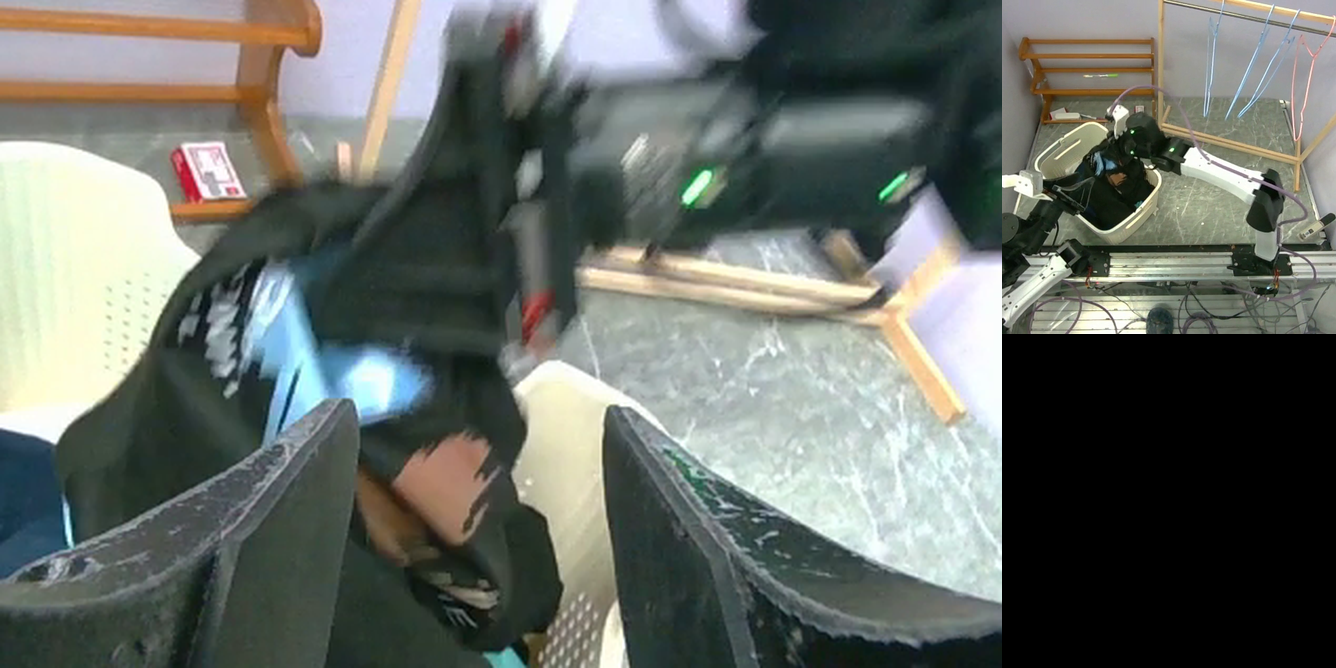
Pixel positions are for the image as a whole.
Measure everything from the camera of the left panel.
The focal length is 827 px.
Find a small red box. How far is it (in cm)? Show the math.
Position in the image: (205, 173)
Edge pixels: (177, 175), (234, 169)
Span in the image = sqrt((234 - 177)^2 + (175 - 169)^2) = 57 px
Actual span ≈ 4.6 cm
Depth = focal length * actual span / span in the image = 827 * 4.6 / 57 = 66.7 cm
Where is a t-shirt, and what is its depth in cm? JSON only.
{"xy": [427, 260], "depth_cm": 27.2}
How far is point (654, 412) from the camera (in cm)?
68.8
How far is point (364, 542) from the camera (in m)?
0.296
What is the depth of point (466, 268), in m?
0.273
